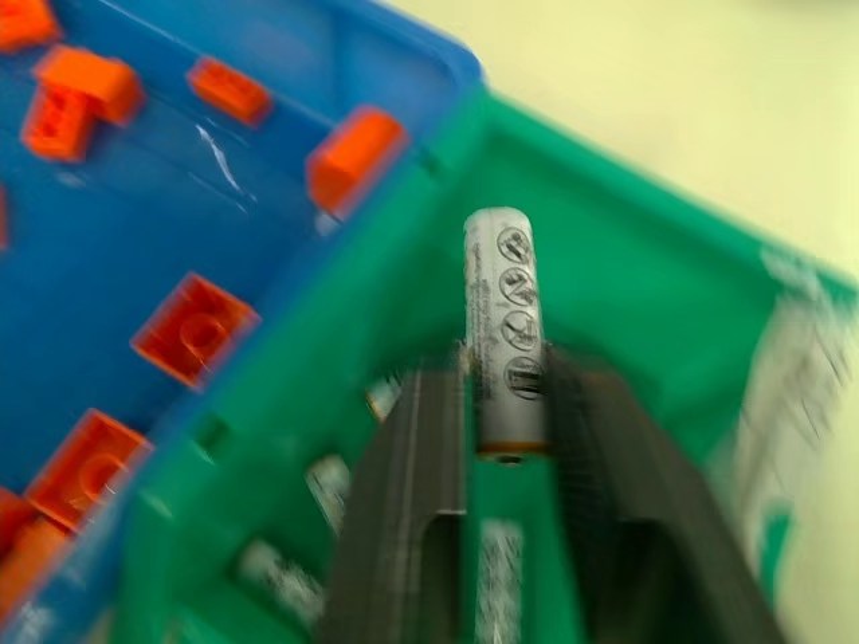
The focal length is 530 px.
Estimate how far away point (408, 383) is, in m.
0.081
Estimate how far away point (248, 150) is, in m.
0.229
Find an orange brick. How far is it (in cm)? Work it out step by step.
Location: (222, 86)
Endpoints: (192, 69), (267, 112)
Span in pixels = √((267 − 192)² + (112 − 69)²) = 86 px
Physical span ≈ 3.6 cm
Distance from the camera = focal length × physical span / span in pixels = 530 × 3.6 / 86 = 22.2 cm
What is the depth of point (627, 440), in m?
0.066
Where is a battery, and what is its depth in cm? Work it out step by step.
Location: (502, 295)
Endpoints: (466, 337), (541, 334)
Span in pixels = √((541 − 466)² + (337 − 334)²) = 75 px
Physical span ≈ 1.4 cm
Distance from the camera = focal length × physical span / span in pixels = 530 × 1.4 / 75 = 9.9 cm
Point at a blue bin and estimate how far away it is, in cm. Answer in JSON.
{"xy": [180, 193], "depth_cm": 21.8}
